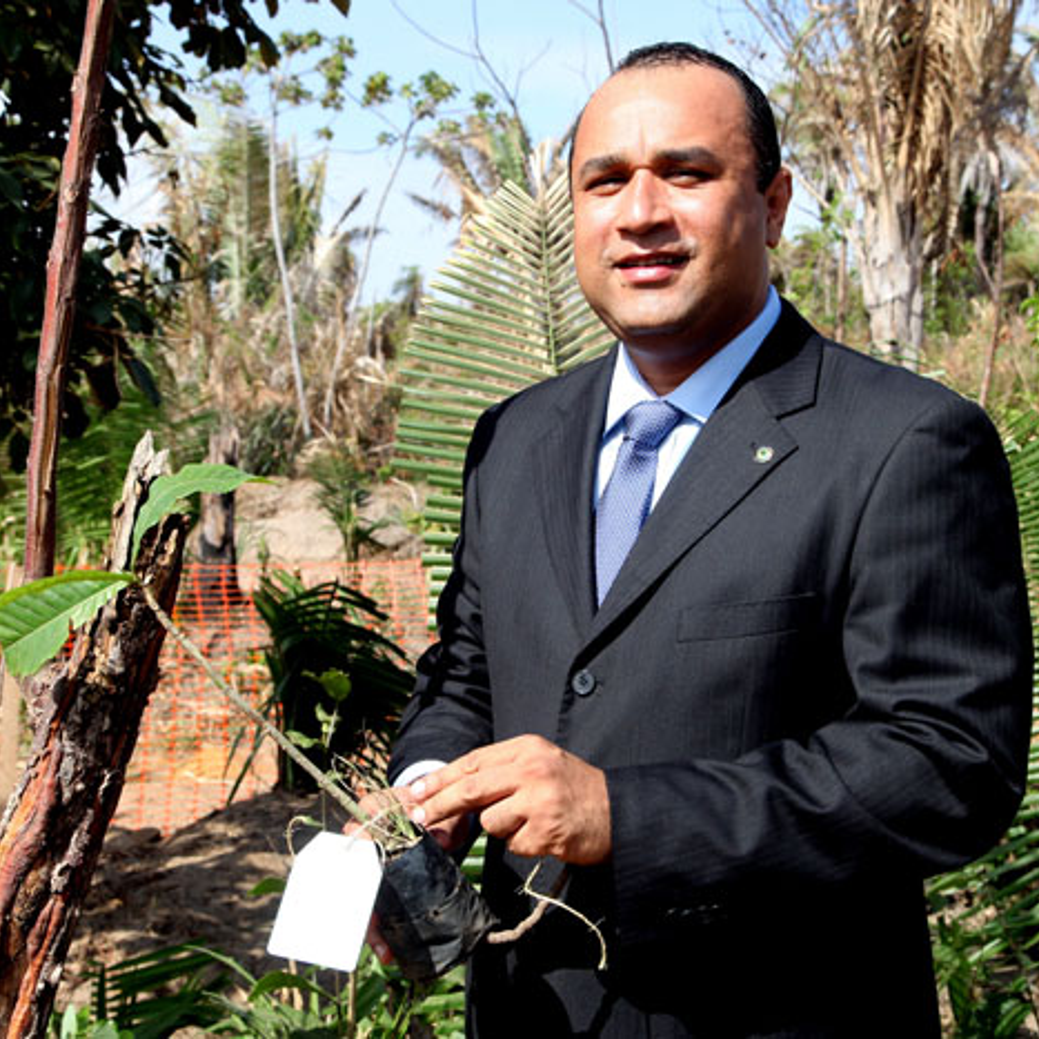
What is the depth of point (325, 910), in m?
1.180
